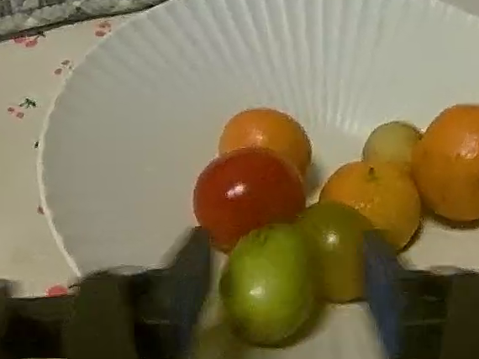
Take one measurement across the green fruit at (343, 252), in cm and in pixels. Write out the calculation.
Real span: about 3.3 cm
Opposite edges: (325, 200), (359, 298)
Span in pixels = sqrt((359 - 325)^2 + (298 - 200)^2) = 104 px
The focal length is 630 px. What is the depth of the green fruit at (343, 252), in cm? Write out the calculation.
Depth = focal length * real span / span in pixels = 630 * 3.3 / 104 = 20.0 cm
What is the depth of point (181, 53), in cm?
27.0
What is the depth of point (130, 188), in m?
0.215
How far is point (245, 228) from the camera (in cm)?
19.3
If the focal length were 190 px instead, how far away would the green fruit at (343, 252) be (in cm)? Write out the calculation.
Depth = focal length * real span / span in pixels = 190 * 3.3 / 104 = 6.0 cm
